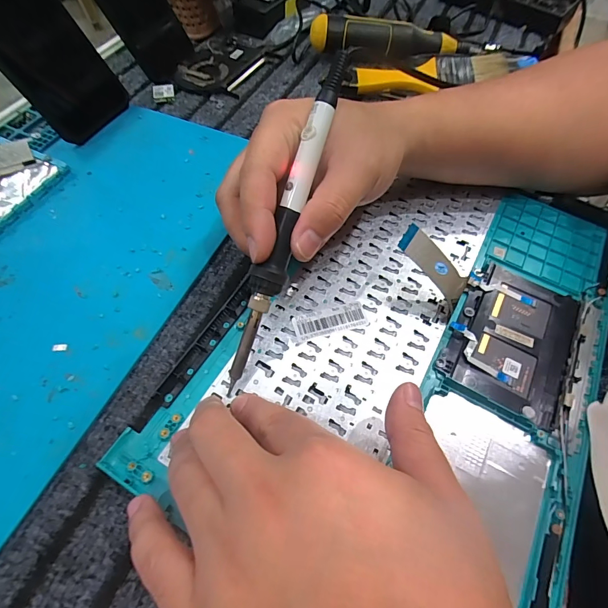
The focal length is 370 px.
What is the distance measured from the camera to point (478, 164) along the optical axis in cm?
27.7

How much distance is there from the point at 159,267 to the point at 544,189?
312mm

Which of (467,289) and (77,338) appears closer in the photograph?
(77,338)

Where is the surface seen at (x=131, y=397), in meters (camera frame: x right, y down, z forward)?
(-0.105, 0.057, 0.227)

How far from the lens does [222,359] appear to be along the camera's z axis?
0.782 feet

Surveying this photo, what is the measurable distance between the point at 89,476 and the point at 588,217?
40.4cm

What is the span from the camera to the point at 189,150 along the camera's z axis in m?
0.34

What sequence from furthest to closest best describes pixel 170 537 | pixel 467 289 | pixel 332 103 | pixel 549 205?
pixel 549 205, pixel 467 289, pixel 332 103, pixel 170 537

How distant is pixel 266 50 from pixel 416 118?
26.4 cm

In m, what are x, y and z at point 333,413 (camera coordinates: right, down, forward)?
(0.018, 0.065, 0.220)

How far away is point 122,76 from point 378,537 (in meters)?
0.49

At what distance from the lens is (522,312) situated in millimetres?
261

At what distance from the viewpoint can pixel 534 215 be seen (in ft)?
1.02

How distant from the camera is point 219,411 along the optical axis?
0.17 meters

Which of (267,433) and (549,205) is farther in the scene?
(549,205)

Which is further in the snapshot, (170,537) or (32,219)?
(32,219)

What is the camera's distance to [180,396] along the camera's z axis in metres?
0.23

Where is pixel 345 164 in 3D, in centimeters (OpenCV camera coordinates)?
(2.4, -7.9, 21.1)

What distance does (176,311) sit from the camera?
25.7cm

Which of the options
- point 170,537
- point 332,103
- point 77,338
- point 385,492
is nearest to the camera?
point 385,492

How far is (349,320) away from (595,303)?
0.18 meters

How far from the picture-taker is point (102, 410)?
0.22m

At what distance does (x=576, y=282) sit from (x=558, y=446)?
128 mm
